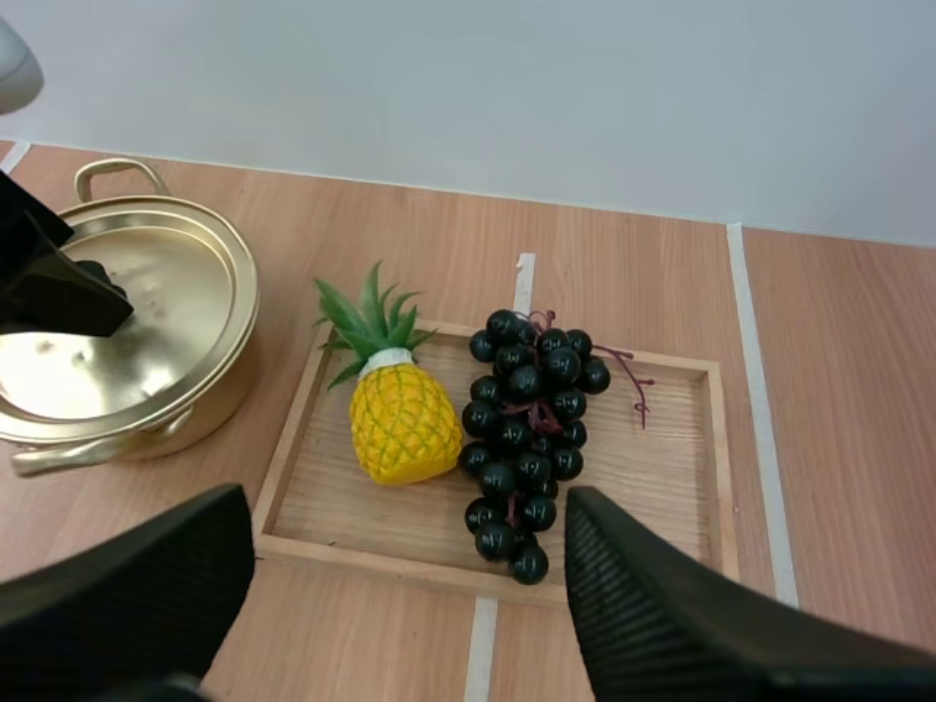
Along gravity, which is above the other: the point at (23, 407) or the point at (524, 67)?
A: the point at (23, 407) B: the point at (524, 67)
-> B
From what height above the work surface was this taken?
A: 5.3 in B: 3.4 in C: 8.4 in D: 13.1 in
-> D
